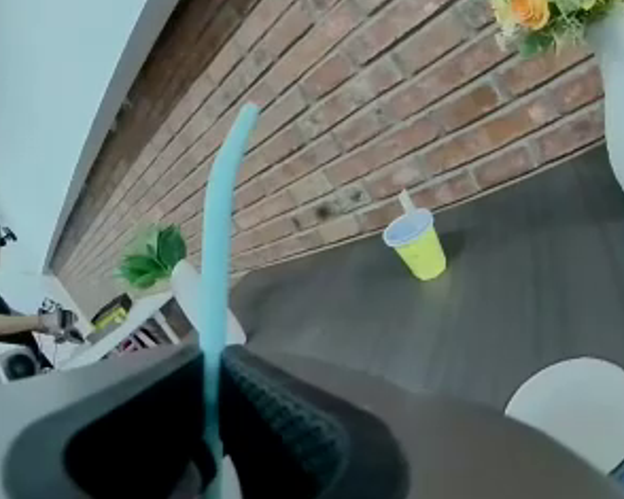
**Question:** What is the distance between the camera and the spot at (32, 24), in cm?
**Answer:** 62.1 centimeters

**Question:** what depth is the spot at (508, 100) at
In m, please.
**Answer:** 0.469 meters

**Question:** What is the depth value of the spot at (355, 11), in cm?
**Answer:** 47.1 centimeters

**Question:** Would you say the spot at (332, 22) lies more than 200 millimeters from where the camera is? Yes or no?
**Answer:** yes

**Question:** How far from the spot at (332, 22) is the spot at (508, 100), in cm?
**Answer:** 32.3 centimeters

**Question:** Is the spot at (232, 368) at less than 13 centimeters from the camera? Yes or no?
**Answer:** yes

